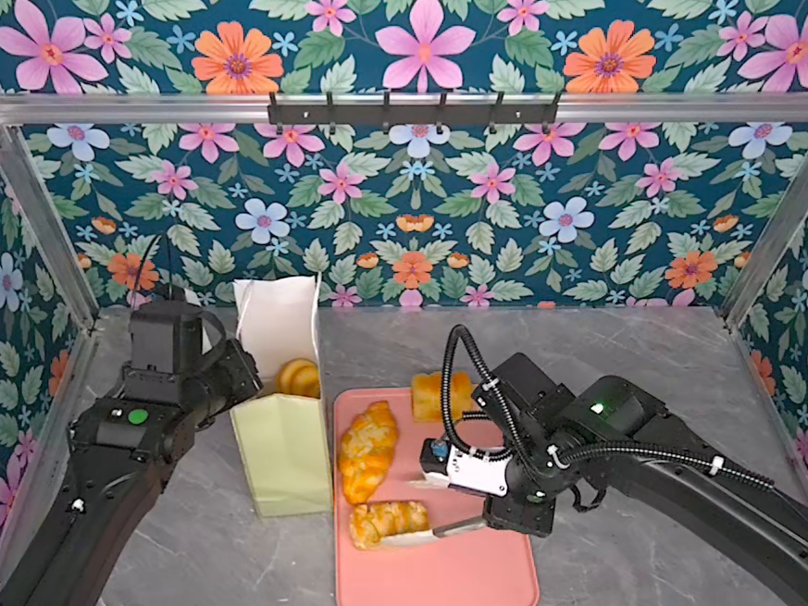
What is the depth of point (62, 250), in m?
1.148
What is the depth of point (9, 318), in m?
1.047
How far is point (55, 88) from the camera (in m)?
0.943
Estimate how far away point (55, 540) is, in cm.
47.6
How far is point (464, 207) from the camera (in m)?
1.104
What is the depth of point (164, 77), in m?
0.926
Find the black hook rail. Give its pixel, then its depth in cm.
(330, 113), 93.4 cm
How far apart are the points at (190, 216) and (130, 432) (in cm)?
64.4
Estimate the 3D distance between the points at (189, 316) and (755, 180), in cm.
91.9
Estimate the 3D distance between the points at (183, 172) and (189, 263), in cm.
18.7
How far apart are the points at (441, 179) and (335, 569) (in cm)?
60.9
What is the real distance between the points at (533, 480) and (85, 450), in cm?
39.8
